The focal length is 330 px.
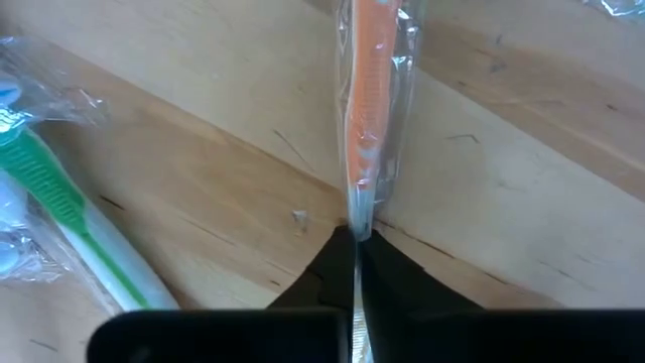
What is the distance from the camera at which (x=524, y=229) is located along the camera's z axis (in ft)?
0.34

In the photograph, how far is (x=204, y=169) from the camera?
0.09 meters

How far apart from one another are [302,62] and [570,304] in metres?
0.12

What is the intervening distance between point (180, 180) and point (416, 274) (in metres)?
0.07

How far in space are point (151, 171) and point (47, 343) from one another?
7.1cm

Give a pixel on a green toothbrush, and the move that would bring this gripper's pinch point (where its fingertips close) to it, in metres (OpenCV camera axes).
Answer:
[60,203], offset (-0.086, -0.014, -0.017)

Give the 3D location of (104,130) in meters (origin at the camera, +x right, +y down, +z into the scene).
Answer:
(-0.061, -0.015, 0.089)

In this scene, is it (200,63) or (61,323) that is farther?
(61,323)

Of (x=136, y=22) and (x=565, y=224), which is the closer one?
(x=136, y=22)

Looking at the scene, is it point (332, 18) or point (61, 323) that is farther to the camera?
point (61, 323)

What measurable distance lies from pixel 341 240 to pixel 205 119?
51 millimetres

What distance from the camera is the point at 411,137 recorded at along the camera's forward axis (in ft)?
0.30

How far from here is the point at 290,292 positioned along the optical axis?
0.07m

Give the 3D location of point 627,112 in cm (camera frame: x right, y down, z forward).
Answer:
(8.7, -2.1, 9.3)

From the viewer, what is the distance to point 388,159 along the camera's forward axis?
0.310 feet

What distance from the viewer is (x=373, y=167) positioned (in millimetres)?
95

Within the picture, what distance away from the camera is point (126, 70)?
8.5 cm

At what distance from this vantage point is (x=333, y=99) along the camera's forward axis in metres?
0.09

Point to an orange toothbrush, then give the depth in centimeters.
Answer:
(370, 92), 8.9 centimeters
